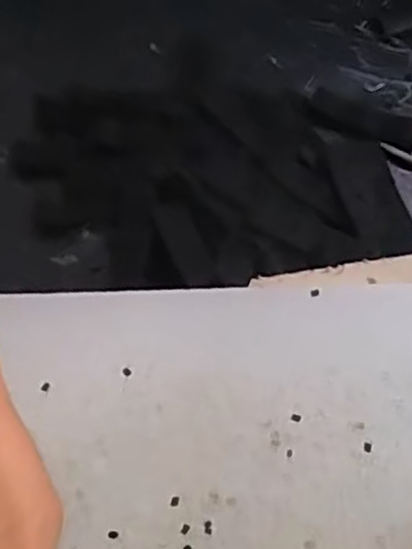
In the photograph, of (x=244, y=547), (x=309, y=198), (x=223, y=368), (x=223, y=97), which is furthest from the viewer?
(x=223, y=97)

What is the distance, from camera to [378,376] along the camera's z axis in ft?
0.85

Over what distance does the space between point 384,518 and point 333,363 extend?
6.0cm

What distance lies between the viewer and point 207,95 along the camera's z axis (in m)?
0.39

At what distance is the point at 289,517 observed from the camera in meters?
0.24

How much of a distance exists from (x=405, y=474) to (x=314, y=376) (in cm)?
4.9

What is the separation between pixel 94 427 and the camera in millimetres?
262

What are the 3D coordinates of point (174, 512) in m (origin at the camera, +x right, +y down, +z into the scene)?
(-0.011, 0.083, 0.244)

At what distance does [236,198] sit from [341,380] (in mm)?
114

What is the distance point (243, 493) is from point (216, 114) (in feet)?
0.68

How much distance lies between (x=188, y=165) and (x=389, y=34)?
147 mm

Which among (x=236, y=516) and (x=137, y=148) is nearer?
(x=236, y=516)

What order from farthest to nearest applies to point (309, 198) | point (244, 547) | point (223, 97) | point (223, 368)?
1. point (223, 97)
2. point (309, 198)
3. point (223, 368)
4. point (244, 547)

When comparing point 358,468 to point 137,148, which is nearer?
point 358,468

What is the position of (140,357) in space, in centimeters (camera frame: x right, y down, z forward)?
(-2.4, 3.2, 27.3)

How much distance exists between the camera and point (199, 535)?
0.24 meters

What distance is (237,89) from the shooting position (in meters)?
0.39

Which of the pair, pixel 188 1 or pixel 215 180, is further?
pixel 188 1

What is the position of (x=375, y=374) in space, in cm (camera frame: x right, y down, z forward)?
(6.4, 3.7, 26.1)

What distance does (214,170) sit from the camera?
1.143ft

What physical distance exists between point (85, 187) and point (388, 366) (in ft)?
0.59

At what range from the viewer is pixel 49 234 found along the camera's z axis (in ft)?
1.18

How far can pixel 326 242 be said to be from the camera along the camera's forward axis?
1.049 feet
